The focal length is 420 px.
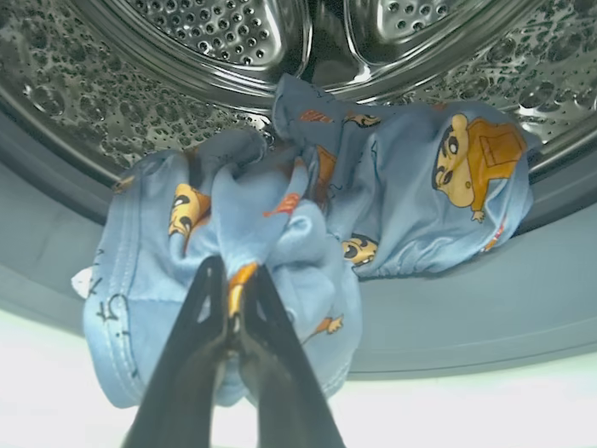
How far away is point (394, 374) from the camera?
7.99 inches

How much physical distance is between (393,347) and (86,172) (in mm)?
168

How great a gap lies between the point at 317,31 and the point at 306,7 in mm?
26

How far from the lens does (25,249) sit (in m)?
0.171

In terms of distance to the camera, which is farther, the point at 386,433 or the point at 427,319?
the point at 386,433

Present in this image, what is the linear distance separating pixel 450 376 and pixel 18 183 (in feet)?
0.714

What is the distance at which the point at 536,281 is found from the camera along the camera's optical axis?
7.15 inches

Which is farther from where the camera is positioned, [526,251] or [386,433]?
[386,433]

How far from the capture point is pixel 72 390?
23.2cm

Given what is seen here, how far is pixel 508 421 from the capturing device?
0.753ft

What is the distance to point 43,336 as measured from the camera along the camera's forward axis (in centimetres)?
19.6

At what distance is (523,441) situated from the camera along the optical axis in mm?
231

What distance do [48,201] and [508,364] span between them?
0.703 feet

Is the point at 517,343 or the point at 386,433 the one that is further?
the point at 386,433

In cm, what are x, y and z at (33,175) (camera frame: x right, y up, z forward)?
(-12.2, 2.2, 17.9)

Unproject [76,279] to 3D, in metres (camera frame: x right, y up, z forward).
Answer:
(-0.105, -0.027, 0.186)

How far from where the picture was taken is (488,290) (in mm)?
193
